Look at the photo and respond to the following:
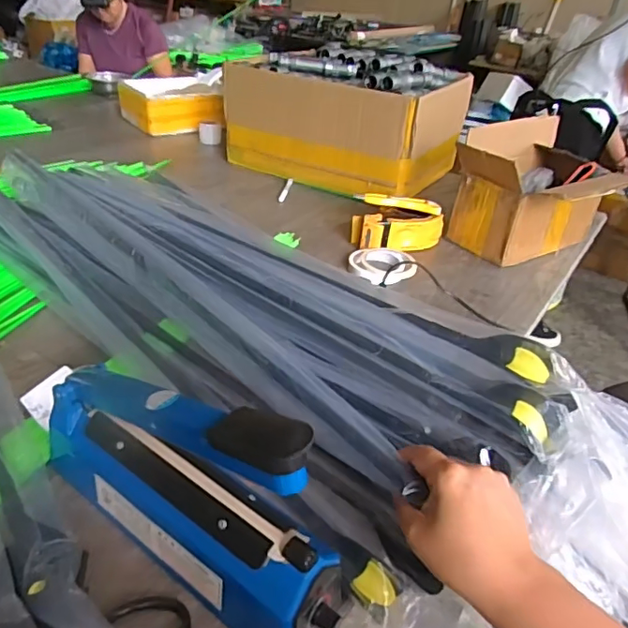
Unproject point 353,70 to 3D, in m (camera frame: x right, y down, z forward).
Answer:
(0.084, -0.516, 1.147)

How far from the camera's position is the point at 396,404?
502 mm

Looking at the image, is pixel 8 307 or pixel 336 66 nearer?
pixel 8 307

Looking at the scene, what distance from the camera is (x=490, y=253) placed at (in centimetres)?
92.8

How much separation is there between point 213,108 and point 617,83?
3.755 feet

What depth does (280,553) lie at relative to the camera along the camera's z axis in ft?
1.237

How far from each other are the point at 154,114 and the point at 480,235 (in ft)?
2.938

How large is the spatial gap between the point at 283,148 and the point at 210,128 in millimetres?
303

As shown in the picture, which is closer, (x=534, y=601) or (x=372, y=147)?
(x=534, y=601)

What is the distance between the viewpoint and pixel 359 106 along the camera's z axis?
104.8cm

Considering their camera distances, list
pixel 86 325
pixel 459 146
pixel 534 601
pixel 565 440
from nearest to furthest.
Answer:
1. pixel 534 601
2. pixel 565 440
3. pixel 86 325
4. pixel 459 146

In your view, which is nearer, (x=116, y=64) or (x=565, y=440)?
(x=565, y=440)

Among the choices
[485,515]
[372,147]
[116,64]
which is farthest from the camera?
[116,64]

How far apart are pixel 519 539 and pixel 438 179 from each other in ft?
3.249

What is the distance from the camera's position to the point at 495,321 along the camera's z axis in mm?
792

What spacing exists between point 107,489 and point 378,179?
0.799m

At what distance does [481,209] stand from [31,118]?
1.153m

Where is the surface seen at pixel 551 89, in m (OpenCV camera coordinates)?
(0.728, -0.688, 1.657)

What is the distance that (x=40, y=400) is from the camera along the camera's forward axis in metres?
0.529

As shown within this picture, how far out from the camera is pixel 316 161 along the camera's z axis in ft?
3.730

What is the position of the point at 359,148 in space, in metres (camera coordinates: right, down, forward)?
(0.091, -0.330, 1.079)

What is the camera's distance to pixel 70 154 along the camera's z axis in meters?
1.297

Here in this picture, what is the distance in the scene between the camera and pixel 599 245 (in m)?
2.179
